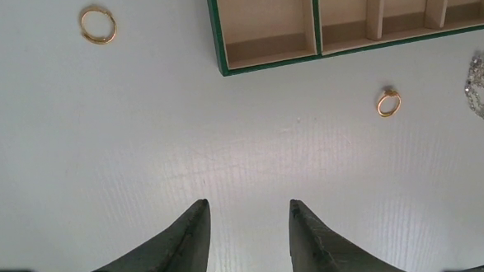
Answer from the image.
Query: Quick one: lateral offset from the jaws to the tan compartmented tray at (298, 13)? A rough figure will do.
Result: It's 3 cm right.
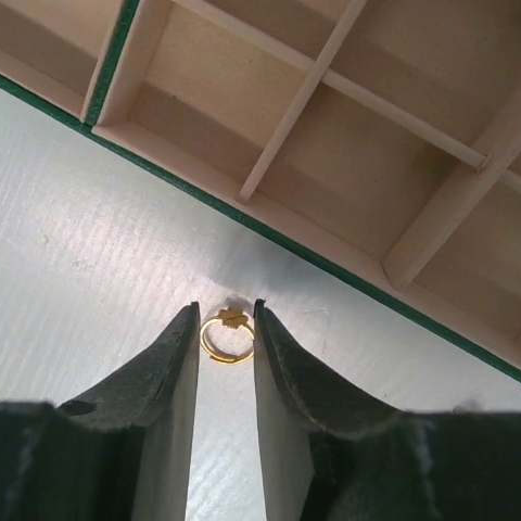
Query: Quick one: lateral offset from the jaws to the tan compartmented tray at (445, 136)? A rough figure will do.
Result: It's 6 cm right.
